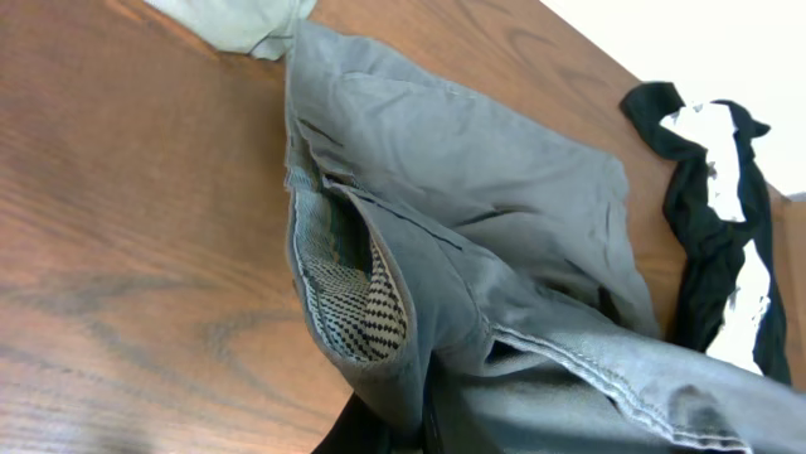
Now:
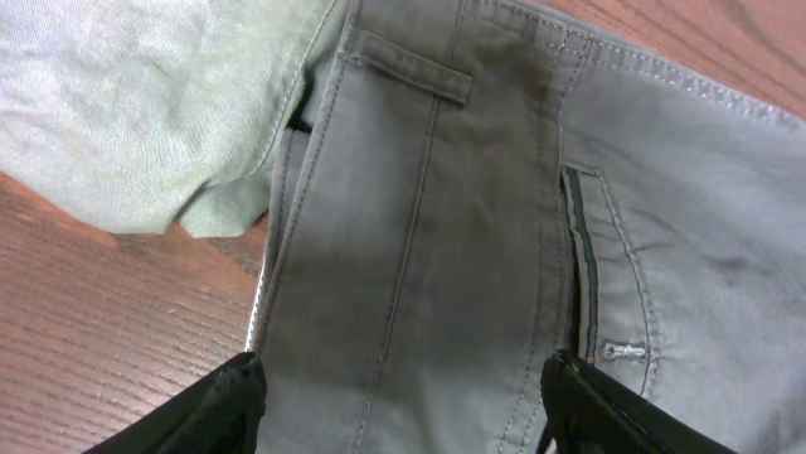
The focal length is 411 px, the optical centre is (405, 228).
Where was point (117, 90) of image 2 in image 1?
out of view
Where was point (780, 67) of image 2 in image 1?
[483, 36]
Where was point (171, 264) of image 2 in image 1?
[241, 74]
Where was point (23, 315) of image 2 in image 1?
[183, 85]
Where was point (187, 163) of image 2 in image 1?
[260, 26]
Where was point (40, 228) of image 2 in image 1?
[185, 52]
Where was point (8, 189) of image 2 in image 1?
[170, 35]
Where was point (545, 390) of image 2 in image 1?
on the gripper
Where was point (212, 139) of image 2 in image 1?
[269, 19]
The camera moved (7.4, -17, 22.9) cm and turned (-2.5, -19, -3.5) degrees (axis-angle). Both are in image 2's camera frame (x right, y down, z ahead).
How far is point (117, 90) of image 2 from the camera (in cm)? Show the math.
Same point in image 1: out of view, so can't triangulate
Depth ≈ 12.5 cm
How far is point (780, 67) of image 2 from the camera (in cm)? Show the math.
Same point in image 1: (483, 36)
Lens distortion: small
Corrected for the turn = (483, 36) rotated by (2.5, 19, 3.5) degrees = (659, -5)
Shift in x = 659 − 780 = -121 px
Pixels from centre = 659 − 405 = 254 px
Depth = (focal length × move right − pixels from centre × move ahead) / shift = (411 × 7.4 − 254 × 22.9) / (-121) = (3041.4 − 5816.6) / (-121) = -2775.2 / (-121) = 22.9 cm
